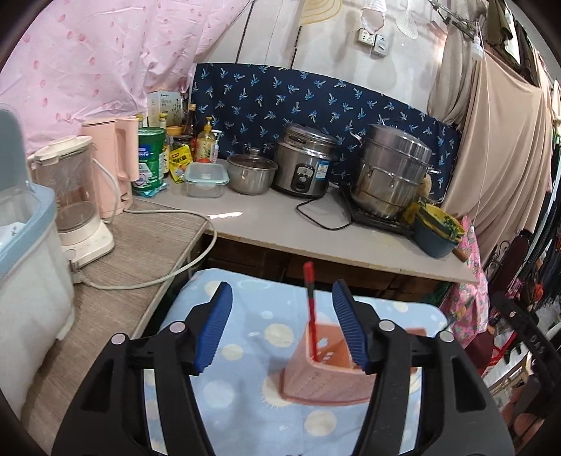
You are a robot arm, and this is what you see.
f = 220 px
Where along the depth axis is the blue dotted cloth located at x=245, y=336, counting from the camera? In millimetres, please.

342 mm

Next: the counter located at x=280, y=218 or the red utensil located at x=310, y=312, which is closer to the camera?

The red utensil

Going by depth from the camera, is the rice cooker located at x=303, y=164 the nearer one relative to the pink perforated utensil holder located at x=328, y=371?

No

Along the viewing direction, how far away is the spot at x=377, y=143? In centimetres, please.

65.1 cm

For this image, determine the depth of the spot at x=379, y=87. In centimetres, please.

88.5 cm

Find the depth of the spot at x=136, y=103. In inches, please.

22.0 in

